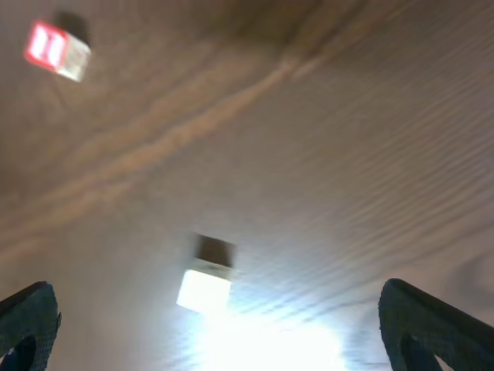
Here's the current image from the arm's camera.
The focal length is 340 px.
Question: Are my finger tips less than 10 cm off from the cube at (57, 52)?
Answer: No.

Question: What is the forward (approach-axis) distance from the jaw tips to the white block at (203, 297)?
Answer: 116 mm from the fingertips.

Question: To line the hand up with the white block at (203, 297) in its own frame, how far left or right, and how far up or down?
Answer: Move the gripper 8 mm to the left and 105 mm down.

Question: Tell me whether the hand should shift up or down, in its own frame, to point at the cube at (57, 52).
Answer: To aim directly at the cube at (57, 52), the end effector must shift, in its own frame, up.

